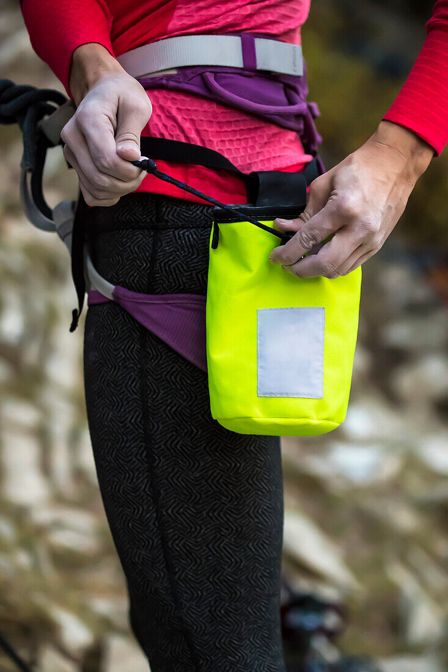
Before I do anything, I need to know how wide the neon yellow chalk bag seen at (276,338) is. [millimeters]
Around 168 mm, I'd say.
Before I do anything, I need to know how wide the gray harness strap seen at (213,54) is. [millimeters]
Around 33 mm, I'd say.
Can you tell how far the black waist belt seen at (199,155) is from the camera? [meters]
Depth: 1.090 m.
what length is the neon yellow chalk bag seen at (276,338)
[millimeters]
Roughly 238 mm.
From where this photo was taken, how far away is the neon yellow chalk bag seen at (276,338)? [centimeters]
Estimated at 107.4 cm.
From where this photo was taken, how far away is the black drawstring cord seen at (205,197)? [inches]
41.4 in, roughly.
